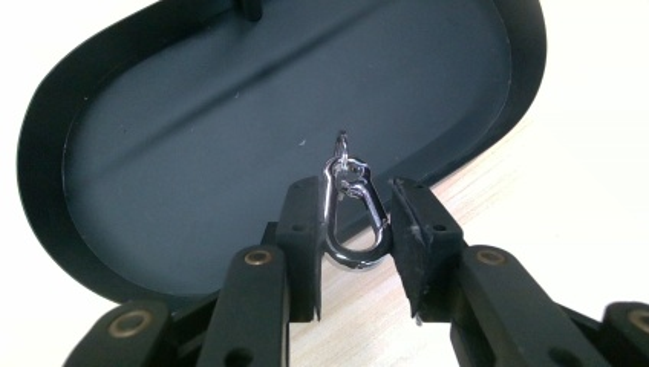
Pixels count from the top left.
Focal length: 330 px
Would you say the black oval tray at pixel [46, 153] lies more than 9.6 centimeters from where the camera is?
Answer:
Yes.
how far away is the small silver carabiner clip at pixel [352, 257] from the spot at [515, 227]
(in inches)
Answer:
6.2 inches.
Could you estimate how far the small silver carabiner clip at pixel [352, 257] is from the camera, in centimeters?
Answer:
10.1 centimeters.
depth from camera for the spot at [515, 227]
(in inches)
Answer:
8.3 inches.
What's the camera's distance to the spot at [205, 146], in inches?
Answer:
7.6 inches.
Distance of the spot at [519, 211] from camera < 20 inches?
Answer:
Yes.
